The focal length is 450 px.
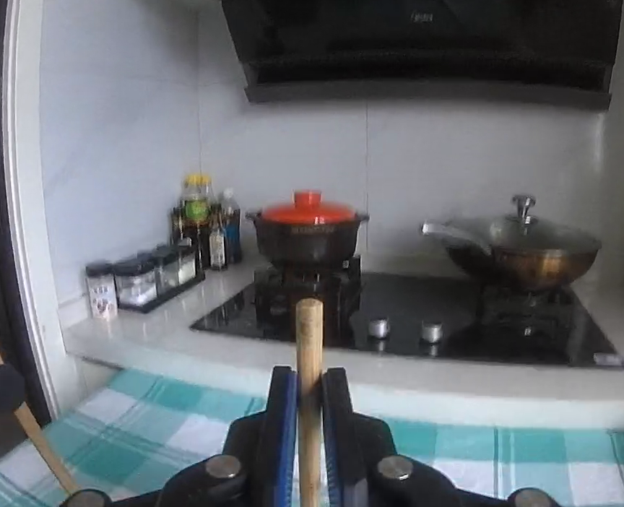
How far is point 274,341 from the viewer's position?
2.377 ft

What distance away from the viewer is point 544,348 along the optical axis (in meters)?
0.651

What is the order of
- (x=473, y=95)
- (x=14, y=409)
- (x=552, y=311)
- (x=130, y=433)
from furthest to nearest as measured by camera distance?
(x=473, y=95) → (x=552, y=311) → (x=130, y=433) → (x=14, y=409)

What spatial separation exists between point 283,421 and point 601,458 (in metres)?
0.568

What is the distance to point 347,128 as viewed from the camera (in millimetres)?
1101

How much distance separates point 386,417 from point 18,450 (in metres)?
0.528

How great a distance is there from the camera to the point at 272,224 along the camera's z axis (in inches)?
33.37

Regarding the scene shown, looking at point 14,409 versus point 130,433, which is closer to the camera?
point 14,409

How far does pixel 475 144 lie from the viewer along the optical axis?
3.320ft

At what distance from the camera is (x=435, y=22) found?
2.692 feet

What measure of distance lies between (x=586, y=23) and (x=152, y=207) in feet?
3.569

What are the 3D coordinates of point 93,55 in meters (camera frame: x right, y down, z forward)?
(-0.453, -0.416, 0.779)

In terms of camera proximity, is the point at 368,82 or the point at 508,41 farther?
the point at 368,82

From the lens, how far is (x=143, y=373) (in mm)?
705

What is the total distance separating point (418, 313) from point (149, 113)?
0.767m

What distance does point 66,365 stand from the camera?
0.766 meters

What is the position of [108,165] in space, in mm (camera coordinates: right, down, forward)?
(-436, -190, 872)

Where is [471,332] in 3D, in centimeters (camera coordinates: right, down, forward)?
(28.2, 13.8, 73.8)

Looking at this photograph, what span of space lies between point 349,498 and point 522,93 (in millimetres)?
1012

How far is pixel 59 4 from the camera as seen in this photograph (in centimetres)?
65.7

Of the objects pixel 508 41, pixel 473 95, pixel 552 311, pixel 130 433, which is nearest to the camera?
pixel 130 433

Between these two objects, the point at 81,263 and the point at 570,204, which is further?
the point at 570,204

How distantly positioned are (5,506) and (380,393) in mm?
519
